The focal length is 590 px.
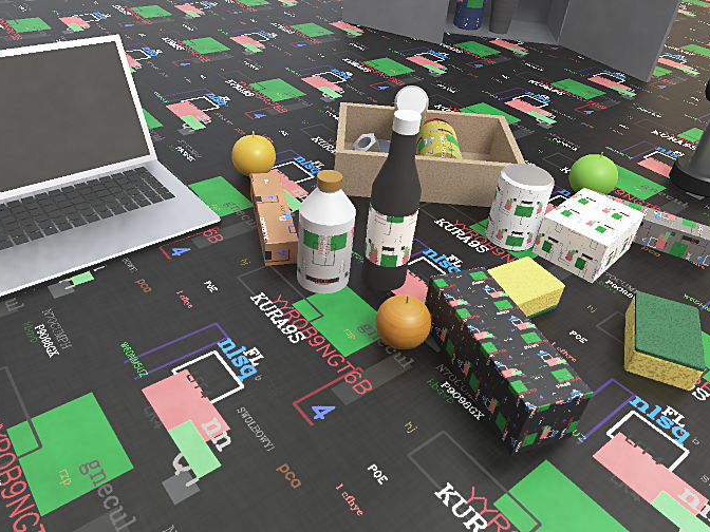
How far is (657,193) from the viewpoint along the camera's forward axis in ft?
3.438

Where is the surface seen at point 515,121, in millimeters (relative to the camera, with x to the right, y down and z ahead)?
(339, -306, 1250)

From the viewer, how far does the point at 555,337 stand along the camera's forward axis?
728 mm

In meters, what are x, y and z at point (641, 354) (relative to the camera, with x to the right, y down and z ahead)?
(0.325, 0.100, 0.671)

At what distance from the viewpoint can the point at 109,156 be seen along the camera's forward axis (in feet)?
3.029

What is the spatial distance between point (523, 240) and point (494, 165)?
13.9cm

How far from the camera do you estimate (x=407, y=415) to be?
613 millimetres

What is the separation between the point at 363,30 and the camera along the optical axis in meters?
1.689

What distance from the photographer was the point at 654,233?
0.892 metres

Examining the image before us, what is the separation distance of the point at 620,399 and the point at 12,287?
2.352 feet

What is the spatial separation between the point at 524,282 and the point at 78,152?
0.685 metres

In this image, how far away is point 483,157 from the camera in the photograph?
1096 mm

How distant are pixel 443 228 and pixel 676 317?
33.5 cm

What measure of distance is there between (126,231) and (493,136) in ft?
2.189

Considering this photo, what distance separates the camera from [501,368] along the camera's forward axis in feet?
1.897

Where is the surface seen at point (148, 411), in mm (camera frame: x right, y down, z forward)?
(-208, 146, 588)

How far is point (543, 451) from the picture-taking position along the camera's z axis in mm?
593
